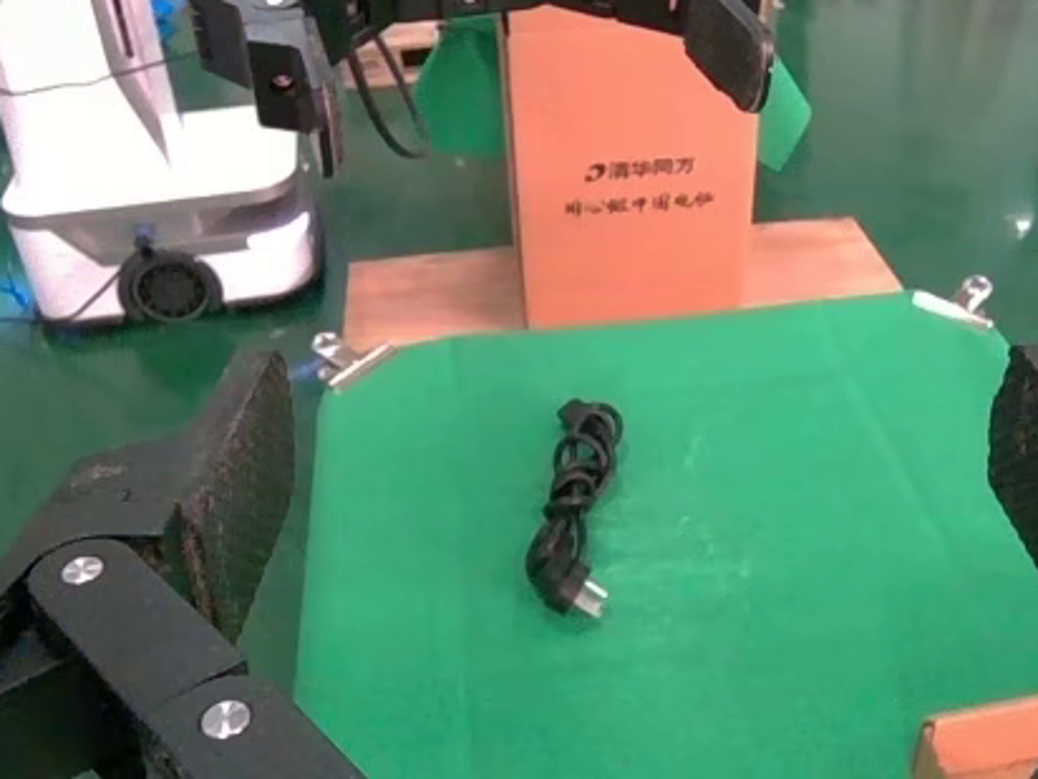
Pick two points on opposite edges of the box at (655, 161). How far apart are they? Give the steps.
Actual span ≈ 40.7 cm
Edge pixels: (512, 169), (754, 157)
Span in the image = √((754 − 512)² + (169 − 157)²) = 242 px
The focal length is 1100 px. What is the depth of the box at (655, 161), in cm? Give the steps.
Depth = focal length × actual span / span in the image = 1100 × 40.7 / 242 = 185.0 cm
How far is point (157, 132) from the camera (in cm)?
220.0
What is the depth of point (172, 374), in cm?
226.4
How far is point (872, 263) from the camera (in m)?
2.377
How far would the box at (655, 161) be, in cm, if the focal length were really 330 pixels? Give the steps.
Depth = focal length × actual span / span in the image = 330 × 40.7 / 242 = 55.5 cm
